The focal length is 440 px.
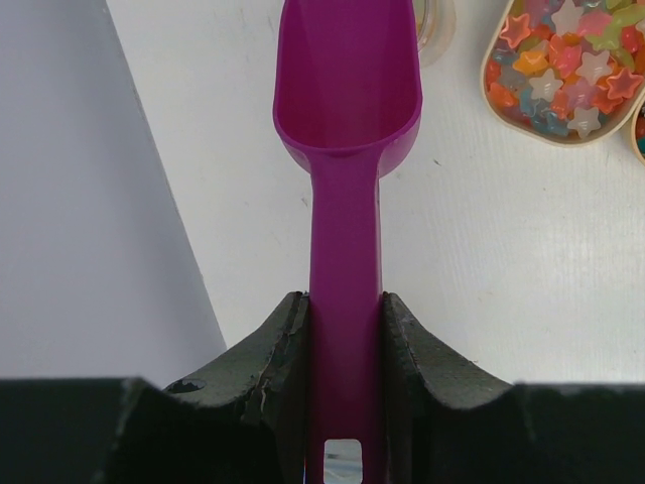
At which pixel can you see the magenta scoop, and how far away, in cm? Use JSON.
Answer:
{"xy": [348, 91], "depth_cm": 16.2}

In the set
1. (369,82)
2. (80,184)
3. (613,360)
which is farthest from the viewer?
(80,184)

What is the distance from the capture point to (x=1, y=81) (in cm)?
41.5

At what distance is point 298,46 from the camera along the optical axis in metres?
0.168

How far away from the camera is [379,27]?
0.163 metres

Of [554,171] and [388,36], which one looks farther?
[554,171]

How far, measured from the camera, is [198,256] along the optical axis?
52.7 centimetres

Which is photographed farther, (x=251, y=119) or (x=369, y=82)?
(x=251, y=119)

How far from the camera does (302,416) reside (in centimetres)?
10.3

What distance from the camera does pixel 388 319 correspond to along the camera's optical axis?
113 mm

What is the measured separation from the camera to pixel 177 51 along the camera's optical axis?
1.426 ft

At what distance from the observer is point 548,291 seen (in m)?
0.373

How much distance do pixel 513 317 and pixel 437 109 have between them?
0.201m

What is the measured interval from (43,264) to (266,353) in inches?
17.14

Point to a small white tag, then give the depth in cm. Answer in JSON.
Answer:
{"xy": [342, 459], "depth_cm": 11.4}

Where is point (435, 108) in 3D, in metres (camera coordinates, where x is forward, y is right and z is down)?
(0.355, 0.094, -0.110)

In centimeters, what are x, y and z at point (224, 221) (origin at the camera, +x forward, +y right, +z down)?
(49.2, -10.7, -2.3)

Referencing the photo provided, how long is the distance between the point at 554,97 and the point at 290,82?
0.216 metres

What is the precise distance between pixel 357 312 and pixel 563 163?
0.933 ft
